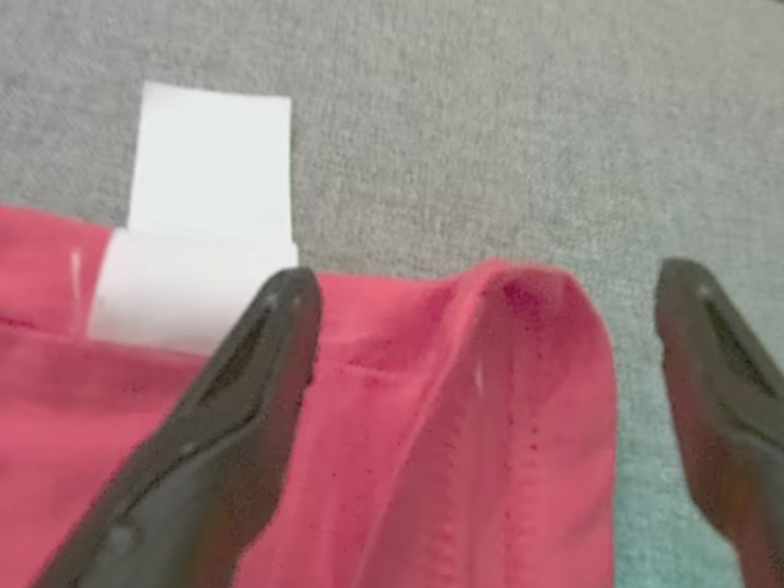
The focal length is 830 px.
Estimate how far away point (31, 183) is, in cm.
13.1
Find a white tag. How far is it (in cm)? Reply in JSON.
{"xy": [198, 247], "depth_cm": 12.0}
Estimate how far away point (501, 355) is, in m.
0.127
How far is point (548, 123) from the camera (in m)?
0.171
